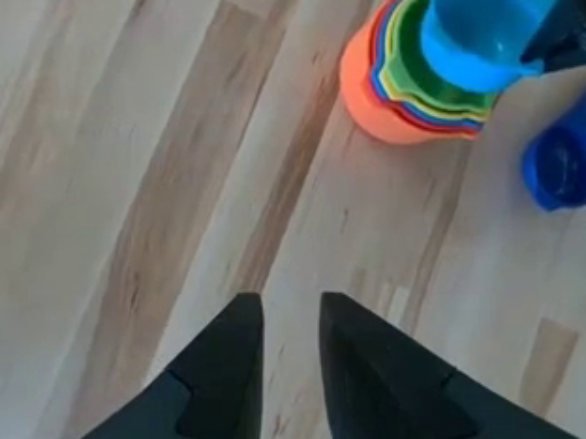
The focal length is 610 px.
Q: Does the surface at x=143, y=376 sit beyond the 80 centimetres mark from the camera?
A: Nope.
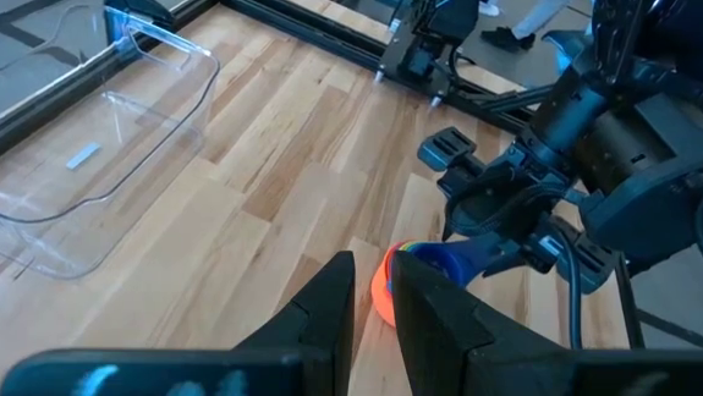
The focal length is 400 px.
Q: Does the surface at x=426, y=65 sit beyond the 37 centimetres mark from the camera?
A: Yep.
